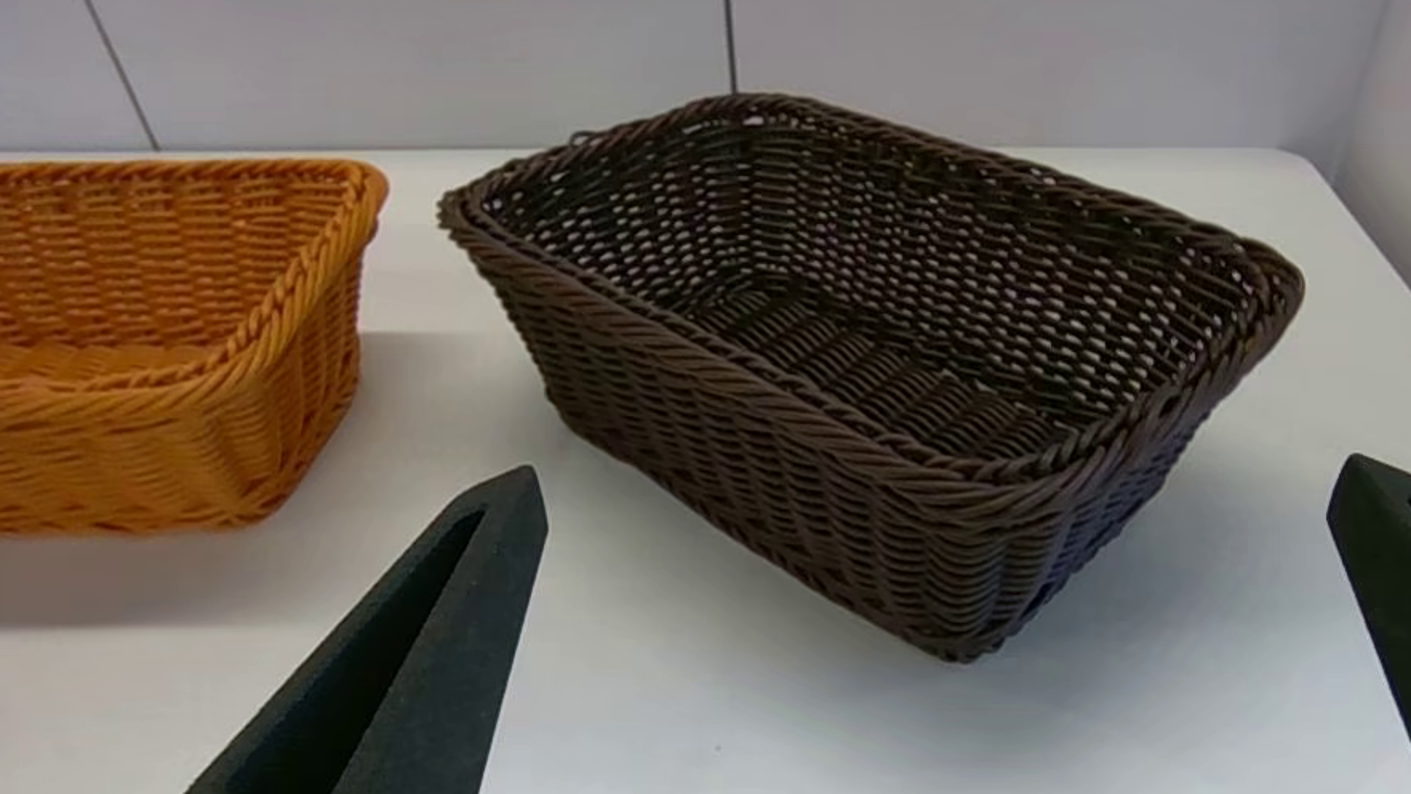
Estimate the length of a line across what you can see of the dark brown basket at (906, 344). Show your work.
Actual size ≈ 21.0 cm
Opposite edges: (703, 516), (941, 142)
Size in pixels = √((941 - 703)² + (516 - 142)²) = 443 px
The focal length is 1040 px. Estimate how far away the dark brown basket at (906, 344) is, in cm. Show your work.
Depth = focal length · actual size / size in pixels = 1040 · 21.0 / 443 = 49.3 cm
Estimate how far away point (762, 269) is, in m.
0.589
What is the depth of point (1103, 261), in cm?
45.3
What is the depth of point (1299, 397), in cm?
53.1
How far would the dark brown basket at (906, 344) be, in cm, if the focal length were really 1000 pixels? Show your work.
Depth = focal length · actual size / size in pixels = 1000 · 21.0 / 443 = 47.4 cm
